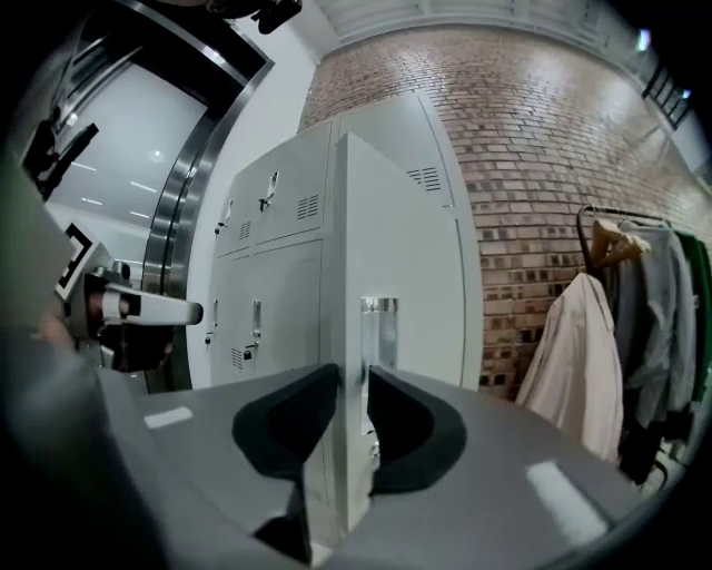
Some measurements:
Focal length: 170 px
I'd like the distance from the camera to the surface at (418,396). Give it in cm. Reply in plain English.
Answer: From the lens, the surface at (418,396) is about 6.3 cm away.
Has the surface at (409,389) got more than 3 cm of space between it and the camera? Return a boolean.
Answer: true
